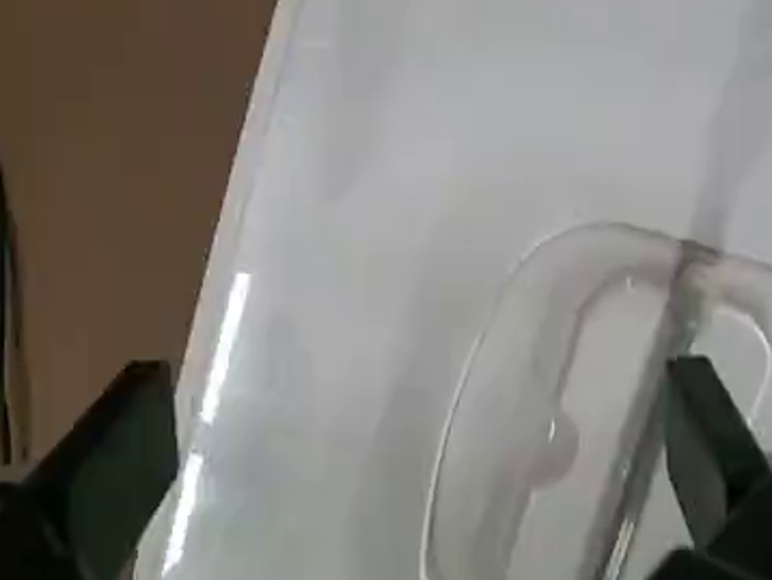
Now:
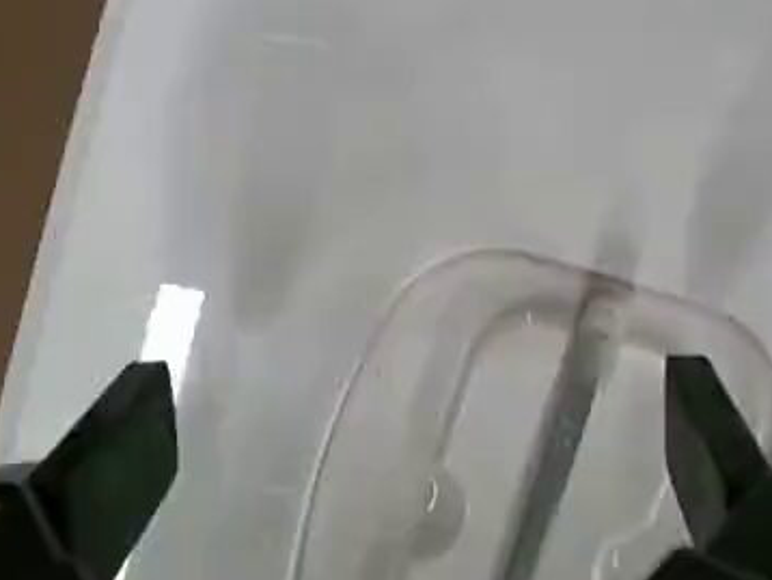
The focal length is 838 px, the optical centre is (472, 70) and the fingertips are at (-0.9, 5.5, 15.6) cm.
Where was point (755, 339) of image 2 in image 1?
out of view
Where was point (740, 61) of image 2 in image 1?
out of view
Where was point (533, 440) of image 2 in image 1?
[637, 386]
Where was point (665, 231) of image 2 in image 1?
[749, 205]
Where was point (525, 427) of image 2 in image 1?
[630, 375]
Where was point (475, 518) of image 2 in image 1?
[587, 450]
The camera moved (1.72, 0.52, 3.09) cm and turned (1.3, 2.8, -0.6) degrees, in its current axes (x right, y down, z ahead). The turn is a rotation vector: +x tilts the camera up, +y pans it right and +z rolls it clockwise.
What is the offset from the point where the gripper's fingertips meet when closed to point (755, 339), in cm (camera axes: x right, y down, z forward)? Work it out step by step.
Match in image 1: out of view, so can't triangulate
Depth by eye: about 17.7 cm
Right of the camera = (x - centre x) * depth / focal length = (755 - 472) * 17.7 / 838 = 6.0 cm
Down from the camera = (y - centre y) * depth / focal length = (339 - 70) * 17.7 / 838 = 5.7 cm
From the fingertips = (right, down, depth) - fingertips = (6.0, 5.7, 17.7) - (-0.9, 5.5, 15.6) = (6.9, 0.2, 2.1) cm
Between the fingers? no
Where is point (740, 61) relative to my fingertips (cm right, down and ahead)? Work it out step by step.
Match in image 1: out of view, so can't triangulate
Depth by eye: about 17.0 cm
Right of the camera = (x - centre x) * depth / focal length = (740 - 472) * 17.0 / 838 = 5.4 cm
Down from the camera = (y - centre y) * depth / focal length = (61 - 70) * 17.0 / 838 = -0.2 cm
From the fingertips = (right, down, depth) - fingertips = (5.4, -0.2, 17.0) - (-0.9, 5.5, 15.6) = (6.3, -5.7, 1.4) cm
Between the fingers? no
